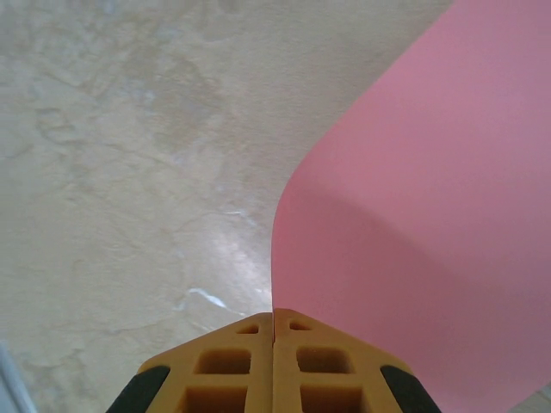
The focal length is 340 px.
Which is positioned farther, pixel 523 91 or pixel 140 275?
pixel 140 275

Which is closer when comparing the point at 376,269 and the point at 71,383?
the point at 376,269

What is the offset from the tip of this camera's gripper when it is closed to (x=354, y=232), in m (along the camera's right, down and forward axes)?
(0.029, -0.023, 0.032)

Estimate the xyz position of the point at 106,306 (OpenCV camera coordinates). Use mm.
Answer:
(-90, 55, 182)

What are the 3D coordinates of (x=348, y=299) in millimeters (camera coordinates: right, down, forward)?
(28, 35, 125)

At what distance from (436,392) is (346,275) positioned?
4.8 cm

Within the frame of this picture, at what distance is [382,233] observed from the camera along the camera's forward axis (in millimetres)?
121

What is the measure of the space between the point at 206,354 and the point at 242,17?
0.462 ft

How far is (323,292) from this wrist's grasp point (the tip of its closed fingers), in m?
0.040

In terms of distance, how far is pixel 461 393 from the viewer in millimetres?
109

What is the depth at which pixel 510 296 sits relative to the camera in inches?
4.12

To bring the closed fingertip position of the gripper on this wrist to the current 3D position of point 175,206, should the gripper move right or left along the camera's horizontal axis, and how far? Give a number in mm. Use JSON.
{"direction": "left", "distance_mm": 48}

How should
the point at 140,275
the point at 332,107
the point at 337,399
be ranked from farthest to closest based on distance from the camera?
the point at 140,275, the point at 332,107, the point at 337,399

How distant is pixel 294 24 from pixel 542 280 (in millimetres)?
128

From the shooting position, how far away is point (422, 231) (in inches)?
4.56

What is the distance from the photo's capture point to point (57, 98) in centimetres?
20.6

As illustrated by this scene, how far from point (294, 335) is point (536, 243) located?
3.22 inches

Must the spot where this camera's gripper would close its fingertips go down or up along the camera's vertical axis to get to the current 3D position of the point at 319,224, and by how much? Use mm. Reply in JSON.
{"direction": "up", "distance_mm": 26}

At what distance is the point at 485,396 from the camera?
0.106 metres

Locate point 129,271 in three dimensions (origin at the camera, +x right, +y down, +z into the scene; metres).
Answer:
(-0.075, 0.035, 0.175)

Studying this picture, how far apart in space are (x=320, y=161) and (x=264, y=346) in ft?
0.263

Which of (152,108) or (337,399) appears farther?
(152,108)

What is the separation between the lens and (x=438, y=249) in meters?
0.113

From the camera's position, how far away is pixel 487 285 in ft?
0.352

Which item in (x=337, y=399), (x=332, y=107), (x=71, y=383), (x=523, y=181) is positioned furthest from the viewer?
(x=71, y=383)

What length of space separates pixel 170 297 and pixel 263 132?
3.54 inches

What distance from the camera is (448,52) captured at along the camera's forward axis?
0.115 m
